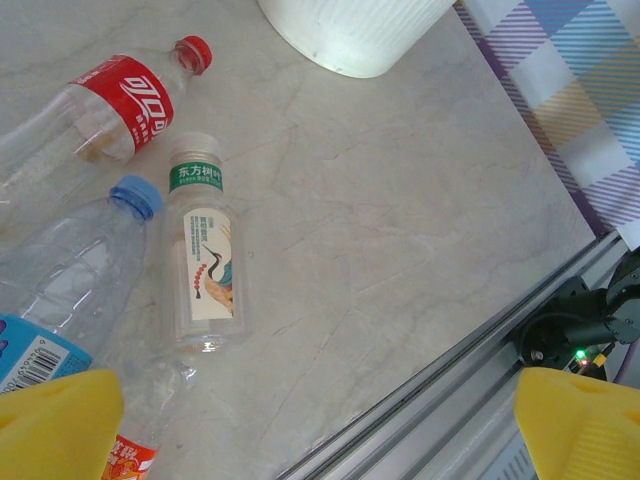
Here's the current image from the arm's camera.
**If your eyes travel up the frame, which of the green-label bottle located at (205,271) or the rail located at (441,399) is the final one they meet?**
The green-label bottle

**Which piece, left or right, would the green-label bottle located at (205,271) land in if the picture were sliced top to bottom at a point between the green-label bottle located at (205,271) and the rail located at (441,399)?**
Left

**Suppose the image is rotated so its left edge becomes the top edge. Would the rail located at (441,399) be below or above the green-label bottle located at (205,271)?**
Below

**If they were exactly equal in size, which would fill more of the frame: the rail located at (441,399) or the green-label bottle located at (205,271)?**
The green-label bottle

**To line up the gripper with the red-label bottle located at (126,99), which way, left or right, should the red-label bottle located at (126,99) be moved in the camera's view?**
Right

